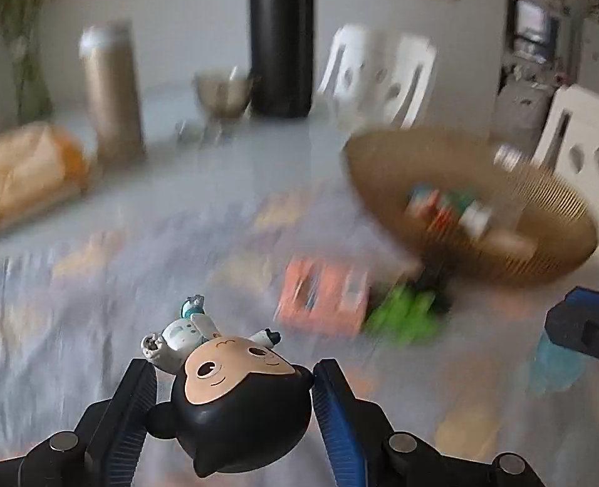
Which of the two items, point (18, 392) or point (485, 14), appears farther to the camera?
point (485, 14)

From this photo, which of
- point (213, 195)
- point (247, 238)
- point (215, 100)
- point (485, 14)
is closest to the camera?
point (247, 238)

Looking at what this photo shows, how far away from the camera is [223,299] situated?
279mm

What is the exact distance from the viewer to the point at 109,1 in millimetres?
731

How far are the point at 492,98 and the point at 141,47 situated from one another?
4.974 feet

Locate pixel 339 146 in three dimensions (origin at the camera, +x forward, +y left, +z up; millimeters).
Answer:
(567, -63, 144)

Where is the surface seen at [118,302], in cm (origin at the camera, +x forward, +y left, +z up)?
(26.3, 13.4, -4.4)

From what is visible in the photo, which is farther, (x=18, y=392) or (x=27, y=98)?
(x=27, y=98)

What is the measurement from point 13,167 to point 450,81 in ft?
5.05

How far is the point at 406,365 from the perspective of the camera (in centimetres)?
24.0

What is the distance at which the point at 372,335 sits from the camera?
261mm

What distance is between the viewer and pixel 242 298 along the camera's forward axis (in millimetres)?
281

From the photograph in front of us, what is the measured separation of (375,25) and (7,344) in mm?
1306

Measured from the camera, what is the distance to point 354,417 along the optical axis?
0.287 feet

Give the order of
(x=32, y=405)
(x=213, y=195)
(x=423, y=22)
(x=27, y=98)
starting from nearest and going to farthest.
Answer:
1. (x=32, y=405)
2. (x=213, y=195)
3. (x=27, y=98)
4. (x=423, y=22)

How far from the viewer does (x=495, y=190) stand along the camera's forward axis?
415mm

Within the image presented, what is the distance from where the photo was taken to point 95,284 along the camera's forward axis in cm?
27.7

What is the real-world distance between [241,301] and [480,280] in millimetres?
182

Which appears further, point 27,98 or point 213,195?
point 27,98

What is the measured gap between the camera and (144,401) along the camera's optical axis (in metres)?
0.10

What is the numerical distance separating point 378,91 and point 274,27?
38.1cm

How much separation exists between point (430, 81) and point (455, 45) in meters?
0.81

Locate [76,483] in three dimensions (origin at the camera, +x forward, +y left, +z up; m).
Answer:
(0.058, 0.044, -0.049)
